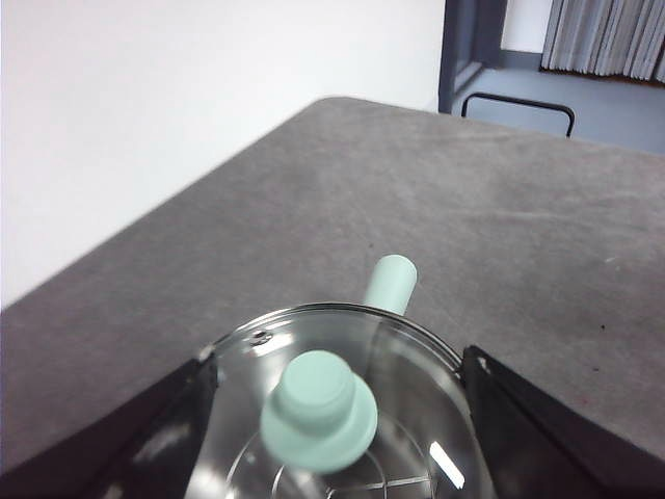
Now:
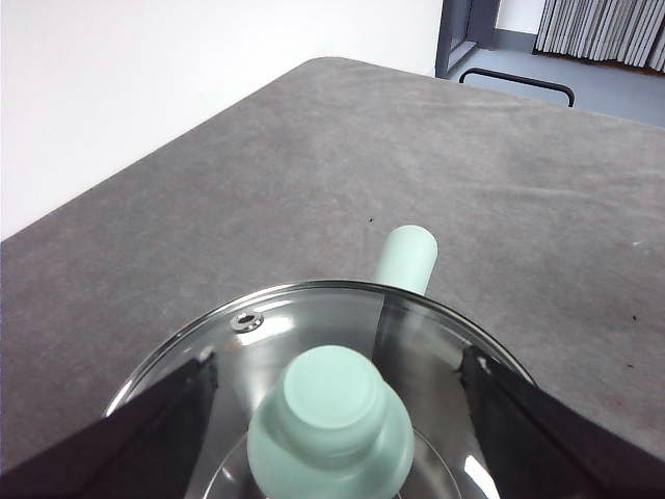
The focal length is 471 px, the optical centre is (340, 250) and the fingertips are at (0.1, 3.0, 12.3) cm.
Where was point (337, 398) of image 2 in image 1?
[320, 385]
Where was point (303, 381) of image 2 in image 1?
[297, 373]
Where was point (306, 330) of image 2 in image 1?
[306, 342]
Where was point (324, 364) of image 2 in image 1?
[311, 362]
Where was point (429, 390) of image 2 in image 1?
[402, 386]
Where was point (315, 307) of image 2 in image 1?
[313, 324]
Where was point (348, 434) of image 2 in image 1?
[327, 409]
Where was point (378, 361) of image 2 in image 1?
[364, 366]
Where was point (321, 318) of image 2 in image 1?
[318, 333]
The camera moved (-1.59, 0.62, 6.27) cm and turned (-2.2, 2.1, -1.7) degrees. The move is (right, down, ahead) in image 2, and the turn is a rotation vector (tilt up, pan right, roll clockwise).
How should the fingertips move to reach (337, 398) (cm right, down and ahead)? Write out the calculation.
Match in image 1: (320, 385)
Lens distortion: small
With the camera's turn undone = (320, 385) rotated by (2.2, -2.1, 1.7) degrees = (299, 365)
Parallax in x = 299 - 337 = -38 px
Pixels from centre = 299 - 340 = -41 px
Depth = (focal length * move right - pixels from centre * move ahead) / parallax = (471 * (-1.59) - (-41) * 6.27) / (-38) = (-748.89 - (-257.07)) / (-38) = -491.82 / (-38) = 12.9 cm
Right of the camera = (x - centre x) * depth / focal length = (337 - 340) * 12.9 / 471 = -0.1 cm
Down from the camera = (y - centre y) * depth / focal length = (398 - 250) * 12.9 / 471 = 4.1 cm
From the fingertips = (right, down, depth) - fingertips = (-0.1, 4.1, 12.9) - (0.1, 3.0, 12.3) = (-0.2, 1.1, 0.6) cm
If I closed now, would that point be between the fingertips? maybe
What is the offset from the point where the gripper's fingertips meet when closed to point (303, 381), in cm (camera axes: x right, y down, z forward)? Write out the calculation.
Match in image 1: (297, 373)
Lens distortion: small
With the camera's turn undone = (297, 373) rotated by (2.2, -2.1, 1.7) degrees = (277, 353)
Parallax in y = 353 - 381 = -28 px
Pixels from centre = 353 - 250 = 103 px
Depth = (focal length * move down - pixels from centre * move ahead) / parallax = (471 * 0.62 - 103 * 6.27) / (-28) = (292.02 - 645.81) / (-28) = -353.79 / (-28) = 12.6 cm
Right of the camera = (x - centre x) * depth / focal length = (303 - 340) * 12.6 / 471 = -1.0 cm
Down from the camera = (y - centre y) * depth / focal length = (381 - 250) * 12.6 / 471 = 3.5 cm
From the fingertips = (right, down, depth) - fingertips = (-1.0, 3.5, 12.6) - (0.1, 3.0, 12.3) = (-1.1, 0.5, 0.3) cm
If I closed now, would that point be between the fingertips? yes
